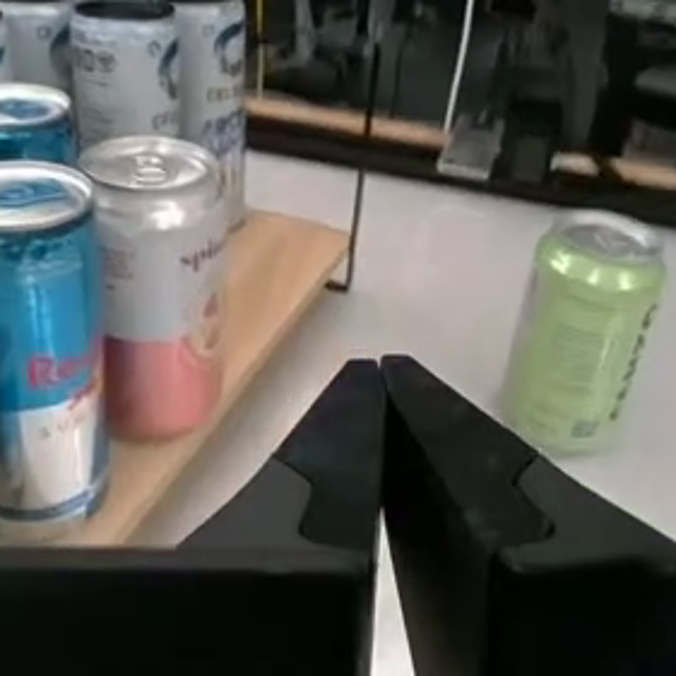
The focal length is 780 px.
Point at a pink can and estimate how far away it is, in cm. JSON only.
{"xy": [155, 174], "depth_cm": 30.4}
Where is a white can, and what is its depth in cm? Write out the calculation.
Pixel: (123, 30)
Edge pixels: (72, 75), (176, 71)
Apparent size = √((176 - 72)² + (75 - 71)²) = 104 px
True size ≈ 5.4 cm
Distance = focal length × true size / apparent size = 780 × 5.4 / 104 = 40.5 cm
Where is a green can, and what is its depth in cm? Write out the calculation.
Pixel: (597, 268)
Edge pixels: (521, 319), (641, 347)
Apparent size = √((641 - 521)² + (347 - 319)²) = 123 px
True size ≈ 6.0 cm
Distance = focal length × true size / apparent size = 780 × 6.0 / 123 = 38.0 cm
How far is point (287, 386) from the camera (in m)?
0.462
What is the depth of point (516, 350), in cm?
43.1
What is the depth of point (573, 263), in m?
0.384
